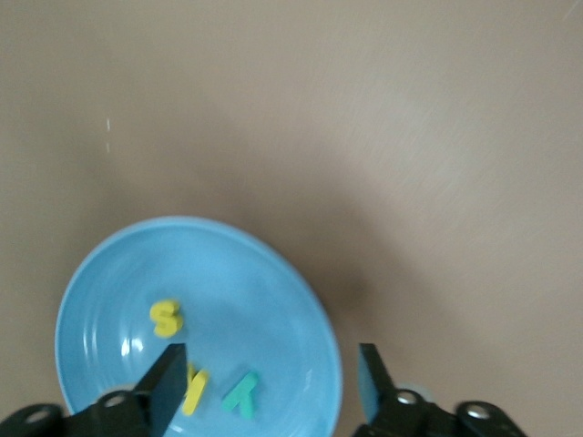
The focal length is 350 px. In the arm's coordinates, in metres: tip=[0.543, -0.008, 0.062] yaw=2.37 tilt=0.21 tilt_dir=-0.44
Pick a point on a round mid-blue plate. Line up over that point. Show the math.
Round mid-blue plate: at (253, 316)
Where the gripper would land: (297, 304)
Gap right in the image ≈ -0.031 m
Gap up in the image ≈ -0.011 m
Image right, in the arm's axes = (cos(yaw), sin(yaw)) = (cos(2.37), sin(2.37)) = (-0.717, 0.697)
Image up, in the arm's axes = (-sin(yaw), cos(yaw)) = (-0.697, -0.717)
Move = gap right · image right + gap up · image up = -0.031 · (-0.717, 0.697) + (-0.011) · (-0.697, -0.717) = (0.030, -0.014) m
New position = tip + move = (0.543, -0.008) + (0.030, -0.014) = (0.573, -0.022) m
Distance to move = √(0.030² + (-0.014)²) = 0.033 m
Lined up before the move (within 0.02 m)? 0.033 ≥ 0.02, so no
